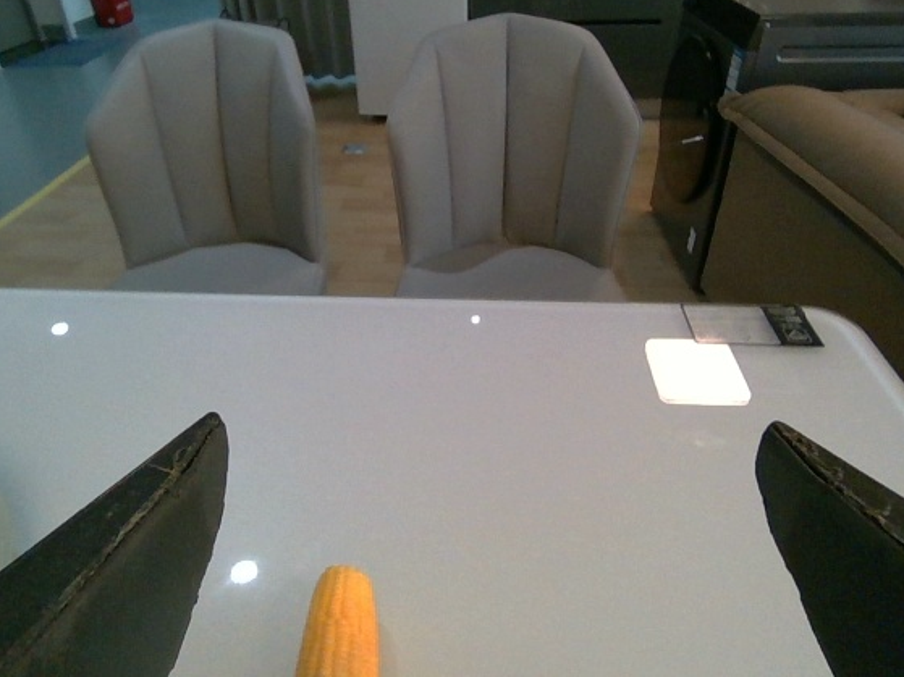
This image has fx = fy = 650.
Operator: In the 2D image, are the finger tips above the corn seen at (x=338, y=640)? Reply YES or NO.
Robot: YES.
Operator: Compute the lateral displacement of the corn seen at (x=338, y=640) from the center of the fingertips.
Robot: Roughly 2.6 inches to the left.
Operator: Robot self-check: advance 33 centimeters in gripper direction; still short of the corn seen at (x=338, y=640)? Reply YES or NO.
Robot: NO.
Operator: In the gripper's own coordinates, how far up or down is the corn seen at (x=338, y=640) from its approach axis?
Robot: Move the gripper 11.3 inches down.
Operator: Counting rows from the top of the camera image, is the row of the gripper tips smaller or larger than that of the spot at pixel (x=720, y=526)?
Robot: The row number is smaller for the gripper tips.
